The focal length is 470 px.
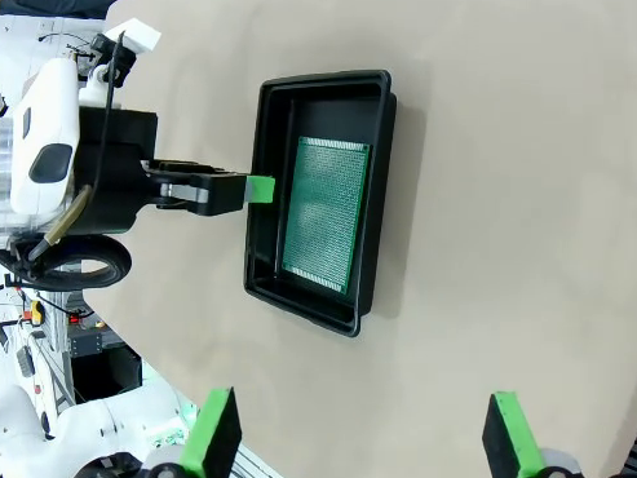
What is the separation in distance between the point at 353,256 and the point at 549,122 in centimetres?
18.0

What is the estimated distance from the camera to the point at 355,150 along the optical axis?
1.170 feet

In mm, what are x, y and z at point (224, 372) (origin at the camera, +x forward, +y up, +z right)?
(506, -151, -109)

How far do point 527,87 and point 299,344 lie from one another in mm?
288

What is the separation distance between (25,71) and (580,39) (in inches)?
138.07

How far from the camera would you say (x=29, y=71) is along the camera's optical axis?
2.710m

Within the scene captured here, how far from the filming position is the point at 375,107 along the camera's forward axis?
34.2 cm

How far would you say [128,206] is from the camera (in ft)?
0.985

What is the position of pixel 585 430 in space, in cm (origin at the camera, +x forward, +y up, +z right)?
(23.6, -11.8, 16.5)

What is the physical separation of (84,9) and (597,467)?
3.296 metres

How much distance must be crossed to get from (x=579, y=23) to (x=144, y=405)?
0.914 m

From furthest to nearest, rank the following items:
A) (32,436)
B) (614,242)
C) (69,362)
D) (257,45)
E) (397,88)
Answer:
(69,362), (32,436), (257,45), (397,88), (614,242)

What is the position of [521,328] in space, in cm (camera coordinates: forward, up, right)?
(27.0, -5.6, 12.8)

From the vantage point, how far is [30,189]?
23.6 centimetres

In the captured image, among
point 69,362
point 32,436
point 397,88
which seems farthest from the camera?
point 69,362

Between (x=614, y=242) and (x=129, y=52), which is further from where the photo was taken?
(x=129, y=52)

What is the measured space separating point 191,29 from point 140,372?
2138 mm

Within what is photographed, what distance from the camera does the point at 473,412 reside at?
0.293m

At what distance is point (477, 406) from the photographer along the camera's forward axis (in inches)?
11.47

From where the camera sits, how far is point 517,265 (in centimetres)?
27.1

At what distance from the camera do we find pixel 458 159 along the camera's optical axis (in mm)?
298

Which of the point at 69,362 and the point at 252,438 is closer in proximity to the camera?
the point at 252,438

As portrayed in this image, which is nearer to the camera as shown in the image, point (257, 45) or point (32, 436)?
point (257, 45)
